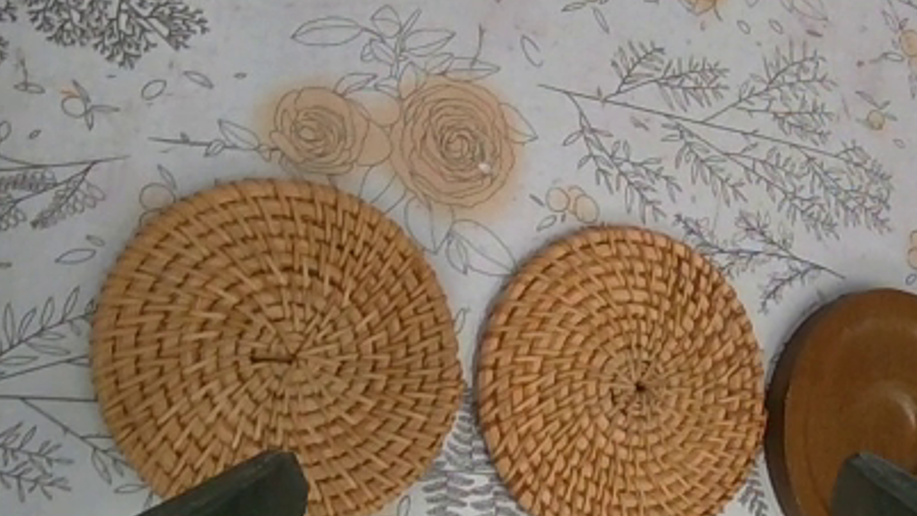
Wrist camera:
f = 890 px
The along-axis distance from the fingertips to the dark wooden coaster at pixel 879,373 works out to 0.13 meters.
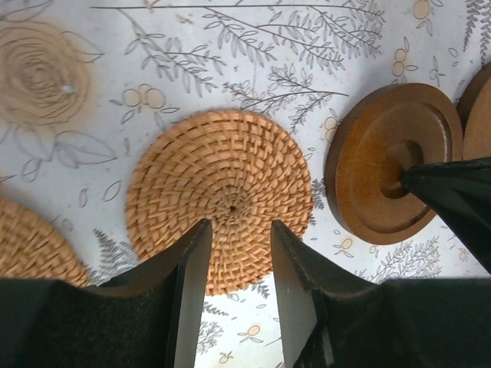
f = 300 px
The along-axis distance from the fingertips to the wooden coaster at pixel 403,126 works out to 0.07 meters.
